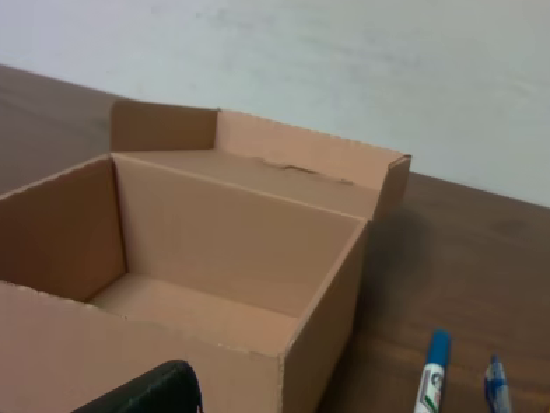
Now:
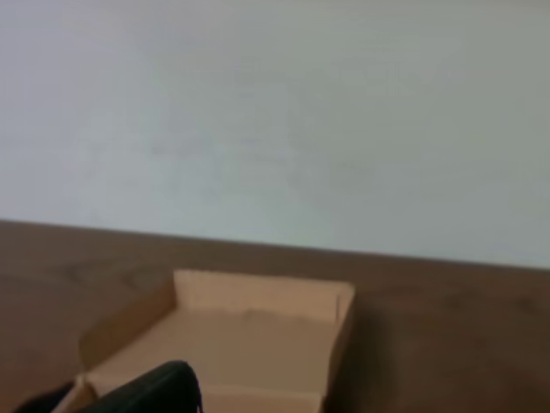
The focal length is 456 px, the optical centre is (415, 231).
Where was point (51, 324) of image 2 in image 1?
[75, 158]
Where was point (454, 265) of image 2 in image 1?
[501, 199]
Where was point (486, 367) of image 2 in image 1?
[531, 283]
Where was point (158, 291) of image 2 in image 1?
[200, 119]
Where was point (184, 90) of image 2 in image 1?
out of view
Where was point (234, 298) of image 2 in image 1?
[277, 149]
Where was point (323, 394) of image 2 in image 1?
[369, 219]
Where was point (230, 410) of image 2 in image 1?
[261, 221]
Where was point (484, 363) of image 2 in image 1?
[530, 279]
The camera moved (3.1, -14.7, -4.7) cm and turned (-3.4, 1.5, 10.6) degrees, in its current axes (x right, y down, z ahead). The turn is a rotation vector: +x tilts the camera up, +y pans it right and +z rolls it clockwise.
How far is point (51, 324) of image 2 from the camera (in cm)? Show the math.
Same point in image 1: (75, 158)
Lens distortion: too large to triangulate
Depth by eye ≈ 53.2 cm
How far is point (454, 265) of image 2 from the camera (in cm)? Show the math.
Same point in image 1: (501, 199)
Lens distortion: small
Without the rotation = (501, 199) rotated by (3.4, -1.5, -10.6) degrees = (479, 158)
Disparity in y = 158 − 265 = -107 px
Pixels from centre = 158 − 231 = -73 px
Depth = (focal length × move down − pixels from centre × move ahead) / disparity = (456 × (-14.7) − (-73) × (-4.7)) / (-107) = (-6703.2 − 343.1) / (-107) = -7046.3 / (-107) = 65.9 cm
